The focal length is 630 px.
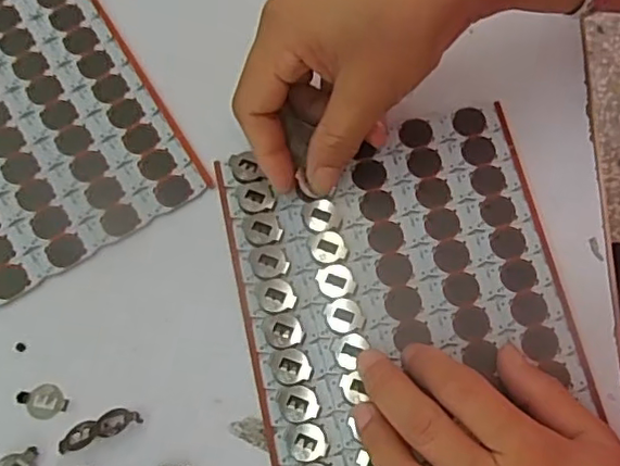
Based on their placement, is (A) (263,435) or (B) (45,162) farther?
(B) (45,162)

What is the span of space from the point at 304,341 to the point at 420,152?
119 mm

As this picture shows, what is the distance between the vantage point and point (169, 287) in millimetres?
327

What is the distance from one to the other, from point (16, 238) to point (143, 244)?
6.4 centimetres

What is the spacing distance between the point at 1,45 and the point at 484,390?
0.32m

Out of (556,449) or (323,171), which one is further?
(323,171)

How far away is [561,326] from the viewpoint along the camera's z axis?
0.29 meters

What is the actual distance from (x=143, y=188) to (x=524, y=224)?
19.9cm

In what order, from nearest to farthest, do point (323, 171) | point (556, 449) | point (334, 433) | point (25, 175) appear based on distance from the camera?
point (556, 449) < point (334, 433) < point (323, 171) < point (25, 175)

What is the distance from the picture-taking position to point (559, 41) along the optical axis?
1.158ft

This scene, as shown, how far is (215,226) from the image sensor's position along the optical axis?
336 millimetres

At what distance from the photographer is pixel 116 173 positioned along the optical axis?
35.3 centimetres

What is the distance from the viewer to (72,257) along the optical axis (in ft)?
1.11

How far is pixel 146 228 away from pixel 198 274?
0.04 meters

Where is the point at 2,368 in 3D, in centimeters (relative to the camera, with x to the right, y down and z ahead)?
(-14.5, 6.6, 32.1)

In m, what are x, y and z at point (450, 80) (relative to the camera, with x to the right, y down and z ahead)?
(0.078, -0.084, 0.351)

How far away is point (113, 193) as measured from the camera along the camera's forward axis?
1.141 ft

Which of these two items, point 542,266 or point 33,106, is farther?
point 33,106

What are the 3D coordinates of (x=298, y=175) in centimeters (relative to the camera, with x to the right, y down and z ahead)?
(-0.5, -2.9, 33.1)

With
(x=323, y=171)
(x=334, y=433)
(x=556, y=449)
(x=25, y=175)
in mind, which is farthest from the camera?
(x=25, y=175)

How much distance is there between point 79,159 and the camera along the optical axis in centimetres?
35.8

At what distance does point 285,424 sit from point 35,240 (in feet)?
0.52

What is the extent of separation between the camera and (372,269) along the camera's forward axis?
0.32m
